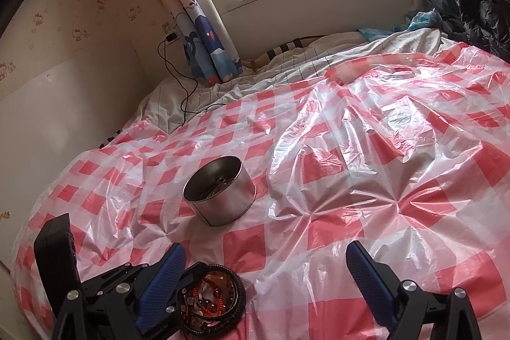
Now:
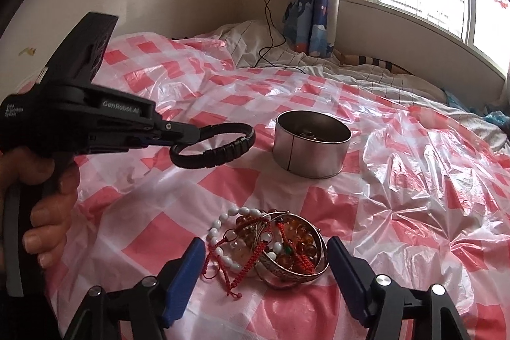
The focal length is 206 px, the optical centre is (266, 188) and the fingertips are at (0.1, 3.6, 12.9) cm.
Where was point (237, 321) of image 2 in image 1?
out of view
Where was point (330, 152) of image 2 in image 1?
[230, 193]
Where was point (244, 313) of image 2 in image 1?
out of view
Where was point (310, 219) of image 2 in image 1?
[230, 262]
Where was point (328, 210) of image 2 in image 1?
[241, 248]
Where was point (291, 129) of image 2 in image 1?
[205, 186]
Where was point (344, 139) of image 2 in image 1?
[235, 174]
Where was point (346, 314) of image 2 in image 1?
[256, 337]
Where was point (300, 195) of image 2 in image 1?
[219, 246]
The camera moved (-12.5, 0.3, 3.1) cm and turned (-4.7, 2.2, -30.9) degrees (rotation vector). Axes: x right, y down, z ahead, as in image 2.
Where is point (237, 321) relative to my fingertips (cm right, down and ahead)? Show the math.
In image 1: out of view, so can't triangulate
Estimated depth ≈ 10.9 cm
Right of the camera ≈ -1.8 cm
Down from the camera ≈ 8.3 cm
Offset = (right, down, depth) − fingertips = (-1.8, 8.3, 10.9) − (0.1, 3.6, 12.9) = (-1.9, 4.7, -2.0) cm
Is that point where the fingertips would close? no
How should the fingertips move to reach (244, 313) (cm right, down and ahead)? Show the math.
In image 1: out of view, so can't triangulate
Estimated depth ≈ 11.5 cm
Right of the camera ≈ -1.4 cm
Down from the camera ≈ 8.1 cm
Offset = (right, down, depth) − fingertips = (-1.4, 8.1, 11.5) − (0.1, 3.6, 12.9) = (-1.5, 4.5, -1.4) cm
Is that point where the fingertips would close? no
